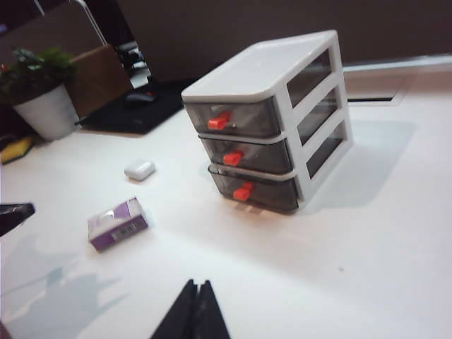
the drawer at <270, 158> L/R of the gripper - Right.
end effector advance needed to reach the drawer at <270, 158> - 245 mm.
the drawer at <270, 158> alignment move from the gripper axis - Right by 49 mm and down by 93 mm.
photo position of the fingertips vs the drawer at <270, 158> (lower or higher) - Lower.
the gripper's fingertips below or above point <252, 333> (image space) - Above.
